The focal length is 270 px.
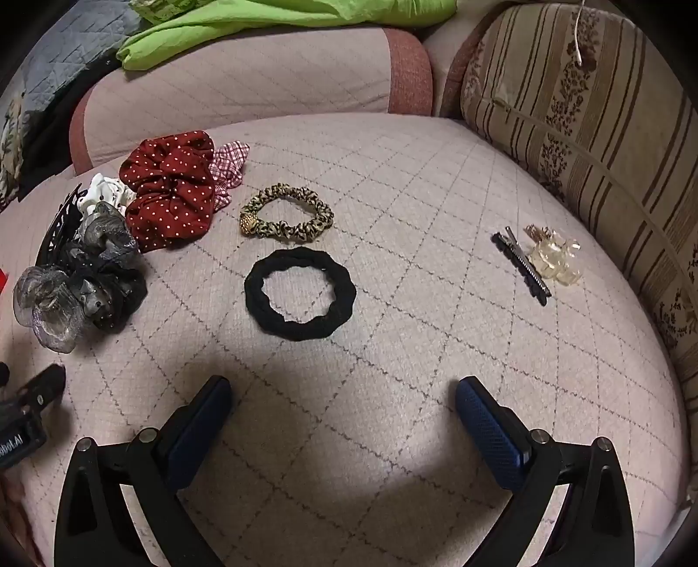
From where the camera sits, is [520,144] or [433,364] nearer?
[433,364]

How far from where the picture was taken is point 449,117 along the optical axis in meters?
0.424

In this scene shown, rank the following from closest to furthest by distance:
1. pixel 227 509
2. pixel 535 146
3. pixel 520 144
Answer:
1. pixel 227 509
2. pixel 535 146
3. pixel 520 144

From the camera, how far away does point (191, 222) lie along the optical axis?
0.156m

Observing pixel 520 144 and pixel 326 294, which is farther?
pixel 520 144

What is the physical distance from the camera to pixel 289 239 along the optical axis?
0.162 meters

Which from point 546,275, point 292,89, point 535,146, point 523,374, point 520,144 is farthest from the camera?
point 292,89

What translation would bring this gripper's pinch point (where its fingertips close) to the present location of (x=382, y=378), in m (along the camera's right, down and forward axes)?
(0.015, -0.003, -0.018)

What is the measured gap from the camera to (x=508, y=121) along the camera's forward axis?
0.289 m

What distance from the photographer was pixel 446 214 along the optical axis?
7.39 inches

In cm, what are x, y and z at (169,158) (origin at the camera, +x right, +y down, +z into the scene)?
(-12.3, -10.1, 14.0)

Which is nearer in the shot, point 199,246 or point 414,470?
point 414,470

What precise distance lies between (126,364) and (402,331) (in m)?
0.147

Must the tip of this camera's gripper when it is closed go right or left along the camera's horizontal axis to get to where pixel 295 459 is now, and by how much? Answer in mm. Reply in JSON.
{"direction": "left", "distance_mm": 20}

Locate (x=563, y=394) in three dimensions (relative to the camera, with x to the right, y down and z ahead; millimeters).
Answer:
(113, 48, 98)

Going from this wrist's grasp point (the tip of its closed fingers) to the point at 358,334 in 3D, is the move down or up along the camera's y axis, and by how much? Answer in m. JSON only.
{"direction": "up", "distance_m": 0.021}

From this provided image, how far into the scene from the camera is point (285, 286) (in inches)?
5.52

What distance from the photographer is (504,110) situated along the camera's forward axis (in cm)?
28.7

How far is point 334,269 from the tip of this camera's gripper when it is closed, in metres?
0.056

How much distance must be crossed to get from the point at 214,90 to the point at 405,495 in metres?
0.549

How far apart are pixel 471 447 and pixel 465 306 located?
7.4 cm

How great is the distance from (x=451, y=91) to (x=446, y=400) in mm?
560

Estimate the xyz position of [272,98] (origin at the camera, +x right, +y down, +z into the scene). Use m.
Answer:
(-0.123, -0.346, 0.349)

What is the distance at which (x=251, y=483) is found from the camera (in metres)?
0.082

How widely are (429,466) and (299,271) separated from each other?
0.116 metres

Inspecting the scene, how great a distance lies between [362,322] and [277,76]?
1.475ft

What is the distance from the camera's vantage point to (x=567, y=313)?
131 mm
